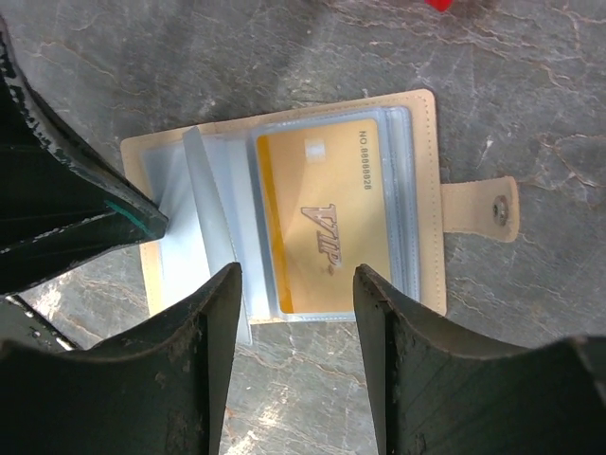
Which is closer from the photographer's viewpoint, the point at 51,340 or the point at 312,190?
the point at 312,190

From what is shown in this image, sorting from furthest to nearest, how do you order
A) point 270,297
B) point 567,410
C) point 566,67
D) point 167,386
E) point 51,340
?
1. point 51,340
2. point 270,297
3. point 566,67
4. point 167,386
5. point 567,410

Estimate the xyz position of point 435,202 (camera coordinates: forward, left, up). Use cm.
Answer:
(16.5, -6.0, 1.2)

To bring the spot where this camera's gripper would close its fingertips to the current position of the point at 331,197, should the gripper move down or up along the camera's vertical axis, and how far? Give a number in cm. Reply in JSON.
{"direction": "up", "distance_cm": 3.2}

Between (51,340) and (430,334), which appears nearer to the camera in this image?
(430,334)

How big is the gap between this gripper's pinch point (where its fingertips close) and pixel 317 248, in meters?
0.030

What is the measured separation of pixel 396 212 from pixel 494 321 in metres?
0.068

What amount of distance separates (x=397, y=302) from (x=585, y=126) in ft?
0.379

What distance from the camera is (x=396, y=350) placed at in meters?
0.085

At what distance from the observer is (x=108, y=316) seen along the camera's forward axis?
0.743 ft

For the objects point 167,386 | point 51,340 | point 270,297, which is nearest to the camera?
point 167,386

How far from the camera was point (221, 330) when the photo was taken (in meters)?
0.110

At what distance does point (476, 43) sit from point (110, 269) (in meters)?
0.221

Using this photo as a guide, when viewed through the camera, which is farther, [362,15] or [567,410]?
[362,15]

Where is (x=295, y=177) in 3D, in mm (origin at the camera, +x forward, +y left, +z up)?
(173, 3, 24)

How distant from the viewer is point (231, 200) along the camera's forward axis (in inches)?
7.21

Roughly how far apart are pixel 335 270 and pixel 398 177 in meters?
0.052

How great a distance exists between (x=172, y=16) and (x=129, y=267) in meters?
0.136

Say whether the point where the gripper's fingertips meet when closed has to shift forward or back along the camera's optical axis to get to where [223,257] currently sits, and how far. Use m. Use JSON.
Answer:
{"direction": "forward", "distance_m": 0.034}

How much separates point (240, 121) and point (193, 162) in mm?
30

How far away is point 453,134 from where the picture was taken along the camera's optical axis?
159 millimetres

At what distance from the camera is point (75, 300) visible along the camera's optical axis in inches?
9.08

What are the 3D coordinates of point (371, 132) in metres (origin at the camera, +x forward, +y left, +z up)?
(0.163, -0.031, 0.043)

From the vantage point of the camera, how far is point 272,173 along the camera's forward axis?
0.175 metres

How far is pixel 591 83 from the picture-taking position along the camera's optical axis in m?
0.143

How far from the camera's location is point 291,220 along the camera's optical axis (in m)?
0.177

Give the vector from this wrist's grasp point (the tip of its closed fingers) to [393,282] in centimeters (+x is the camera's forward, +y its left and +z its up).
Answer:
(2.6, -4.5, -0.8)
